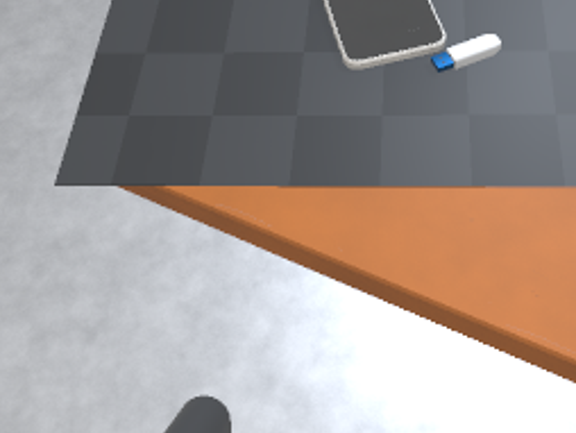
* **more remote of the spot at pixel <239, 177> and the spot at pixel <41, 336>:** the spot at pixel <41, 336>
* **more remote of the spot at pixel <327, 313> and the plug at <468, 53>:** the spot at pixel <327, 313>
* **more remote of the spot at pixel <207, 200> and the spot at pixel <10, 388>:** the spot at pixel <10, 388>
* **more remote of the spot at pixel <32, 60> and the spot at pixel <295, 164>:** the spot at pixel <32, 60>
